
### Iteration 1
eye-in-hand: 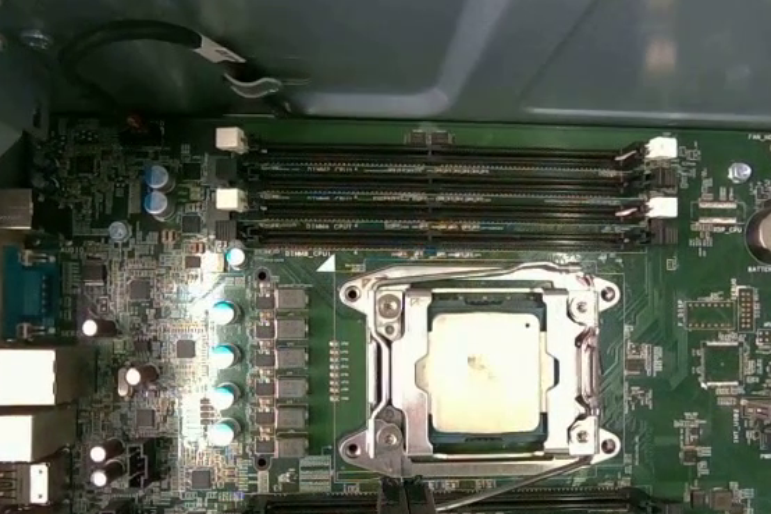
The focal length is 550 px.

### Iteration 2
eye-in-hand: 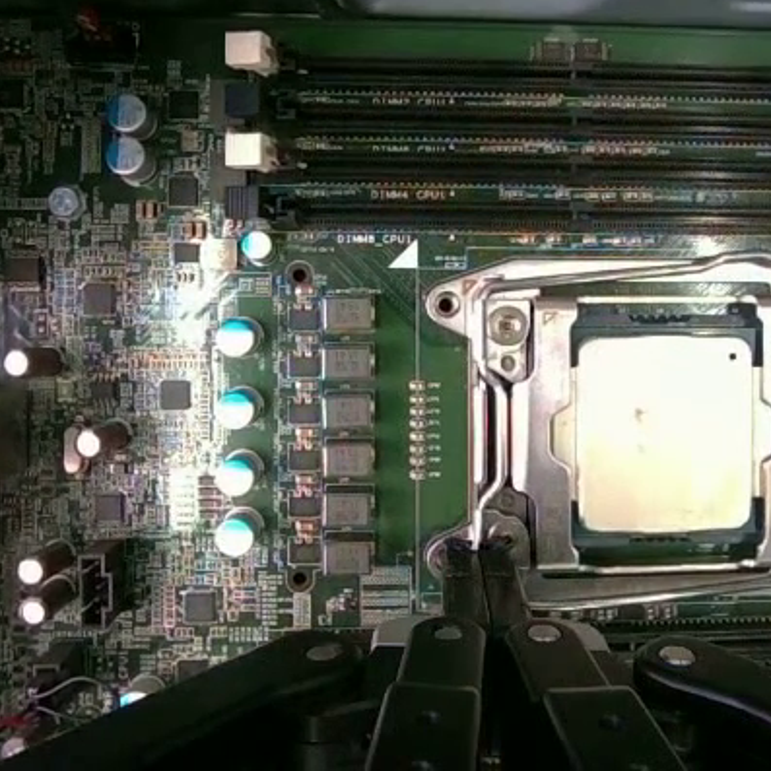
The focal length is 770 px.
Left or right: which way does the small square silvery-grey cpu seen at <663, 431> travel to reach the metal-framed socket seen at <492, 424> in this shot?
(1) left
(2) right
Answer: 1
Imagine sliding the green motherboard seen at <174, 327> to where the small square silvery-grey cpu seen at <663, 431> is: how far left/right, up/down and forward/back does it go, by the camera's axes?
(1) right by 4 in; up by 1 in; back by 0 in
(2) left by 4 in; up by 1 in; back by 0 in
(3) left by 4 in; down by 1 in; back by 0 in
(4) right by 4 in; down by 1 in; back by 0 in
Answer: 4
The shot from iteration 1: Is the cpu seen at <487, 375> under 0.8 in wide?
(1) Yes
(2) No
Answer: 2
